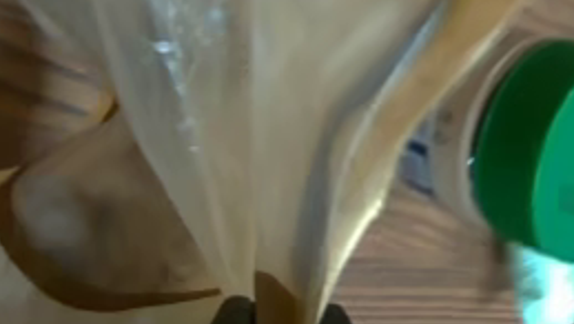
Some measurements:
Query: Report the depth value at point column 508, row 167. Measure in cm. Reply in plain English.
Result: I'd say 21.3 centimeters.
Query: Report the depth value at point column 548, row 289. Measure in cm. Reply in plain English.
Result: I'd say 34.3 centimeters.
Query: Report the depth value at point column 89, row 107. Measure in cm. Reply in plain English.
Result: I'd say 20.7 centimeters.
Query: Report the depth value at point column 380, row 223. Measure in cm. Reply in plain English.
Result: I'd say 29.5 centimeters.
